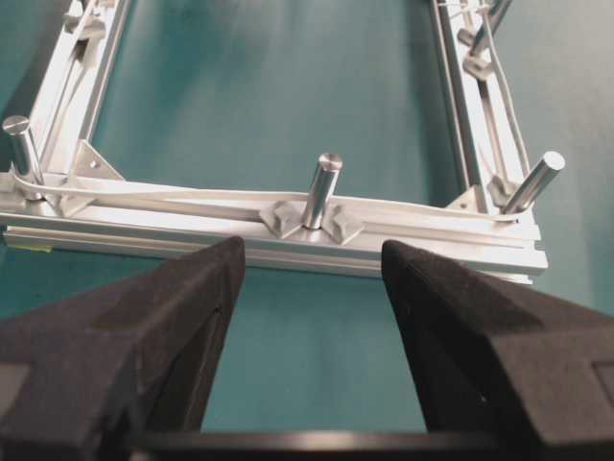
Query: How far into the scene is pixel 85,108, counting from the camera?
Result: Maybe 365 mm.
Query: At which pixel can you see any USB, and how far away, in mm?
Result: This photo doesn't show any USB.
Query: Kindly provide the distance between pixel 29,296 and the pins seen at 322,188.
Result: roughly 162 mm
Query: Range to pixel 181,131?
Result: 395 mm.
